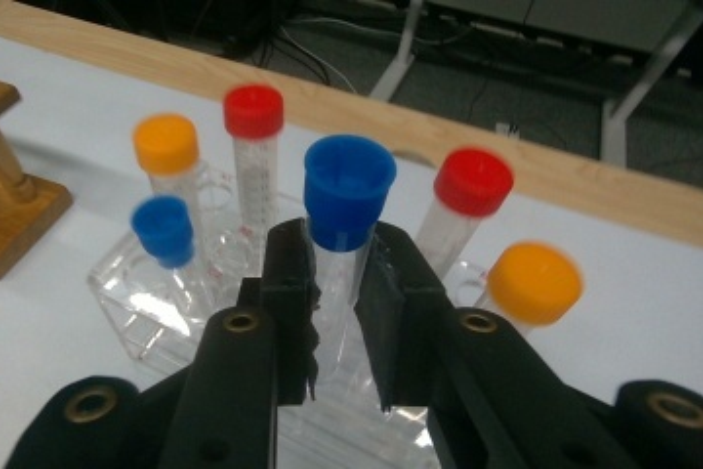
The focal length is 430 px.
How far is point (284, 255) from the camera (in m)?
0.087
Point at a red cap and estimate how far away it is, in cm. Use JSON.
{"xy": [475, 178], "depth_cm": 12.3}
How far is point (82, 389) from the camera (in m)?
0.060
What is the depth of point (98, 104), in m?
0.350
